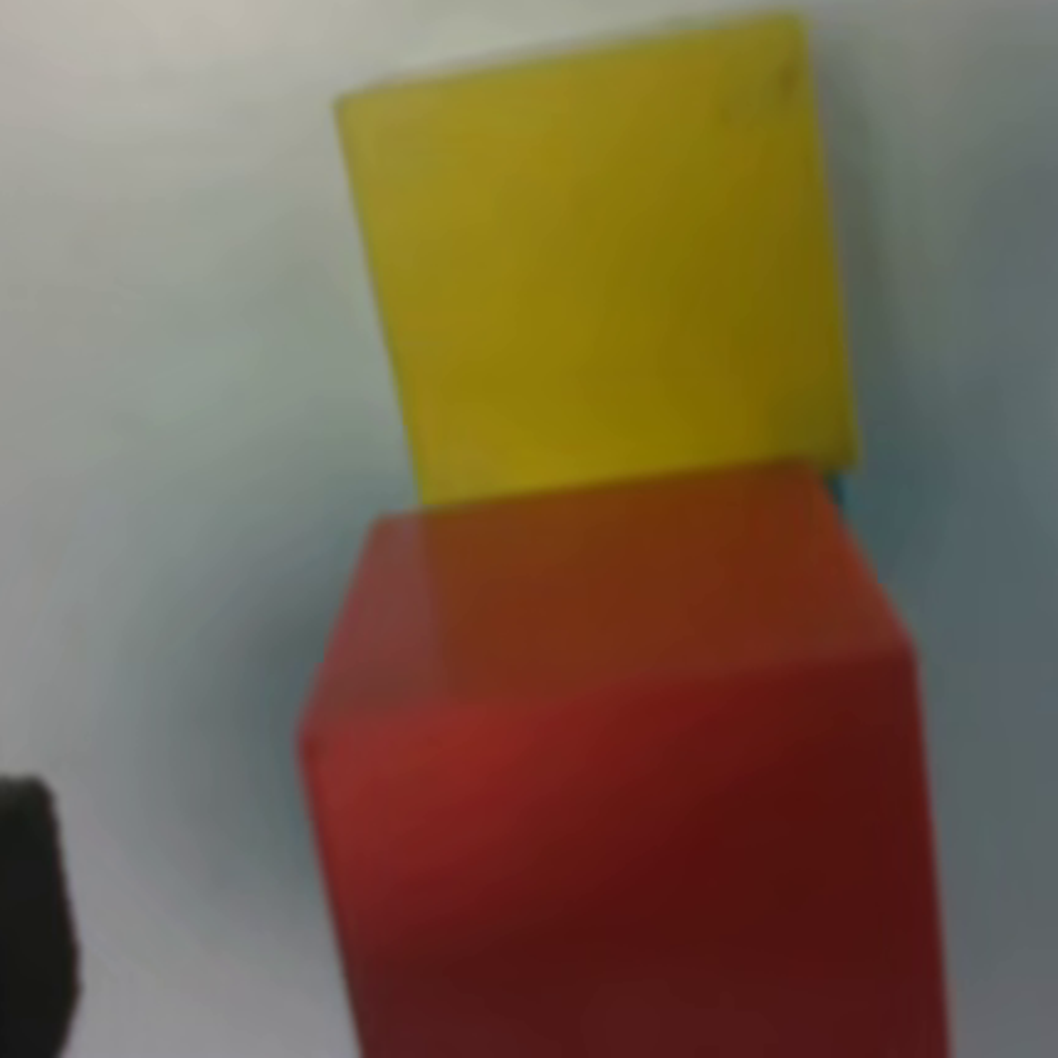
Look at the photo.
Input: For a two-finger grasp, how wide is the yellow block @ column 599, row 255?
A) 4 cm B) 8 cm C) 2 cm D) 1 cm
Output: A)
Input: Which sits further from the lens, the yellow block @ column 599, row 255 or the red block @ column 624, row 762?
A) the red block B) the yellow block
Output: B)
